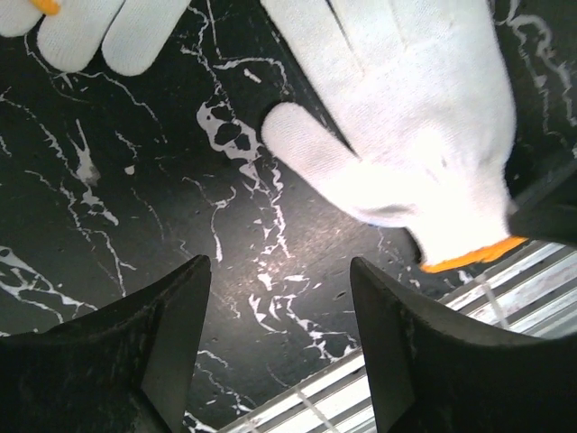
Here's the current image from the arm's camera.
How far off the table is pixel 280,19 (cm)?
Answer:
Its height is 0.0 cm.
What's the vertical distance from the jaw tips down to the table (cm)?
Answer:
The drop is 8.1 cm.
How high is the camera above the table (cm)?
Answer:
It's 21.8 cm up.
